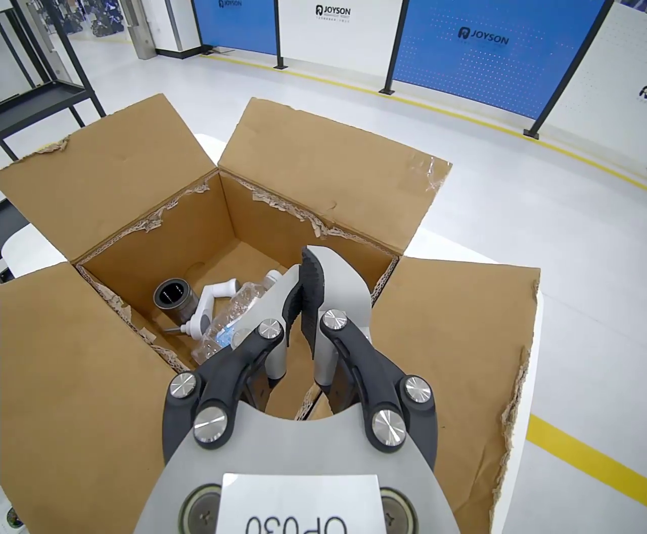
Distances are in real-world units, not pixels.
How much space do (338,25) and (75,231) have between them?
3.140 metres

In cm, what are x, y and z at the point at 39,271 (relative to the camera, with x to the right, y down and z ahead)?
(-28.1, 0.7, 24.9)

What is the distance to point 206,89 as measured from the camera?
2.534 metres

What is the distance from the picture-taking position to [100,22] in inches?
122.82

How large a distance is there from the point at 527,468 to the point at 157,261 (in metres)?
1.268

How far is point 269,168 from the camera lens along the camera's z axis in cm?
34.5

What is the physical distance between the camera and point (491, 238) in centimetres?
131.3

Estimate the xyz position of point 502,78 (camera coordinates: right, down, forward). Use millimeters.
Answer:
(1710, -1594, 1846)

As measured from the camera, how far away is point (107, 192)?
0.964 ft

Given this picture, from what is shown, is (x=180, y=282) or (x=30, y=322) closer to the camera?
(x=30, y=322)

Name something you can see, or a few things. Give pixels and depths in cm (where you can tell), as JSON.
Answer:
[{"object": "clear water bottle", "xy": [228, 318]}, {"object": "dark cylinder", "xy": [175, 297], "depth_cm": 36.6}]

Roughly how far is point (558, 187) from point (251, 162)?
2.292 meters

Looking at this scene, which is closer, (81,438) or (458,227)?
(81,438)

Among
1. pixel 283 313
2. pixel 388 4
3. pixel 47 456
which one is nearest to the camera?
pixel 283 313

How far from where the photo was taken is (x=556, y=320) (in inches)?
40.46

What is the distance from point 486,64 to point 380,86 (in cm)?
98.7

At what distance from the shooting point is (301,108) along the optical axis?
2.240 m

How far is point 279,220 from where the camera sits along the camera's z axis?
368 mm
